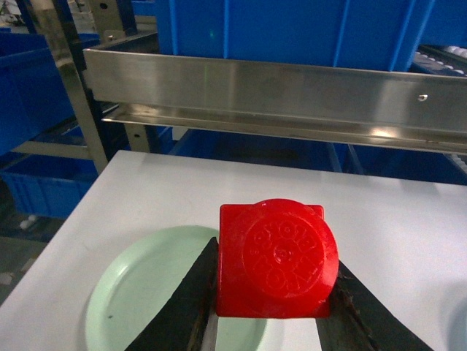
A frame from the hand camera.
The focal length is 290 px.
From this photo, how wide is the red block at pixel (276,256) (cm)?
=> 3.1
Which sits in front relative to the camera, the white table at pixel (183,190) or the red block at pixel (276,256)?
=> red block
